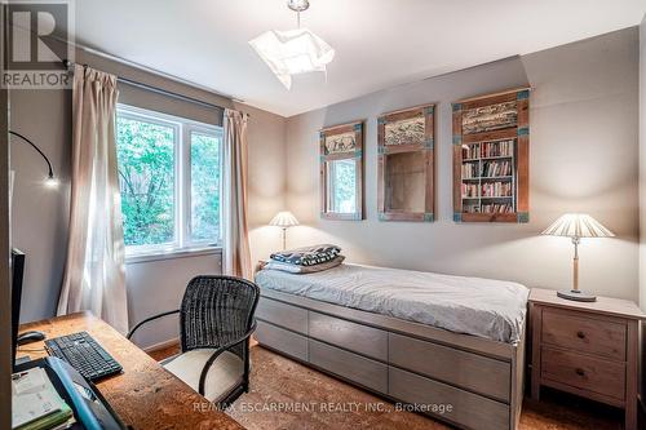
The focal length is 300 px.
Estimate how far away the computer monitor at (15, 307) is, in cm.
92.7
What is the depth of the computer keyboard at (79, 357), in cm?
124.0
